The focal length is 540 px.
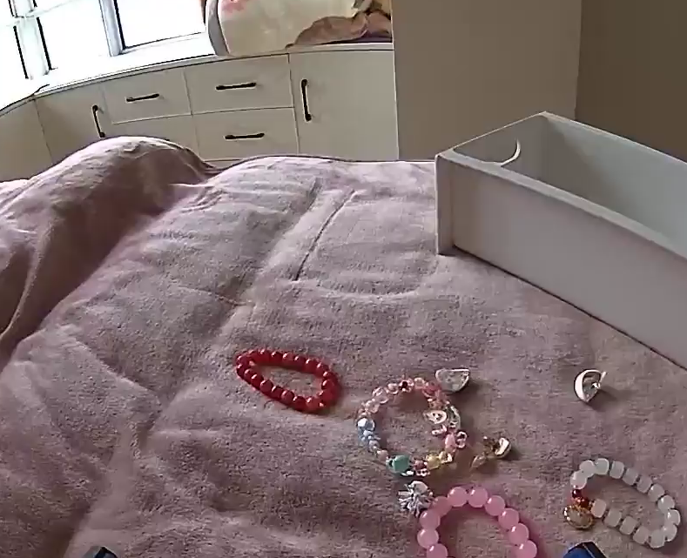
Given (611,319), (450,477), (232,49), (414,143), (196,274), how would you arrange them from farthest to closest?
(232,49) > (414,143) > (196,274) > (611,319) > (450,477)

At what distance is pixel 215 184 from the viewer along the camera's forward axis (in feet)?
2.150

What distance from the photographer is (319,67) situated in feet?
4.757

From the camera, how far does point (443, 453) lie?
31.6cm

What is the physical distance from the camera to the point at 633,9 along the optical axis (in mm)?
893

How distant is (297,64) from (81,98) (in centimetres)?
84.1

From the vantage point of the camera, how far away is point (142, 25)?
2.186 metres

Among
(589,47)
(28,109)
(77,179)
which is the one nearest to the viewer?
(77,179)

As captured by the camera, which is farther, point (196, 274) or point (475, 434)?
point (196, 274)

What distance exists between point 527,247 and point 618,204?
0.505ft

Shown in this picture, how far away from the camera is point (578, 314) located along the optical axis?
405 millimetres

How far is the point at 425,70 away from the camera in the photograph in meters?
1.069

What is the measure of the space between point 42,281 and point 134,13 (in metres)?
2.208

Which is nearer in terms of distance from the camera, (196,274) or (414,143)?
(196,274)

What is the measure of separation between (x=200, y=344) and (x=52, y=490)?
16.7cm

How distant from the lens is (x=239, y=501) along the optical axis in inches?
11.70

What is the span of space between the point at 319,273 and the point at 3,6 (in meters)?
2.787

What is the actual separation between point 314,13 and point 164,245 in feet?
3.596

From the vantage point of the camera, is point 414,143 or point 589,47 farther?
point 414,143

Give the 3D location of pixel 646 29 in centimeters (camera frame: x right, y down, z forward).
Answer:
(62.3, -56.9, 91.6)

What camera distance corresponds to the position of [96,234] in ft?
1.828

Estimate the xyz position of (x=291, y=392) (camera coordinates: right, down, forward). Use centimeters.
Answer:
(-3.7, 7.9, 36.7)

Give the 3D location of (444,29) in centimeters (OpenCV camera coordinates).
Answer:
(20.2, -52.5, 100.6)
